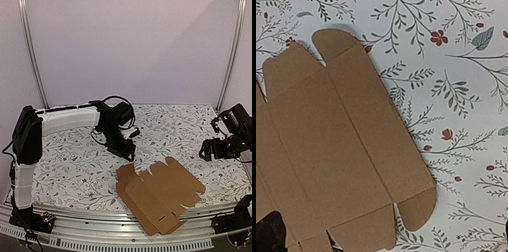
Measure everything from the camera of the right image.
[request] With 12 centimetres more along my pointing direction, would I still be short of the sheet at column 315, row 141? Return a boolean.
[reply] true
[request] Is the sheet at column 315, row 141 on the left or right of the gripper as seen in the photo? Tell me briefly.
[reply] Relative to my fingers, the sheet at column 315, row 141 is on my left.
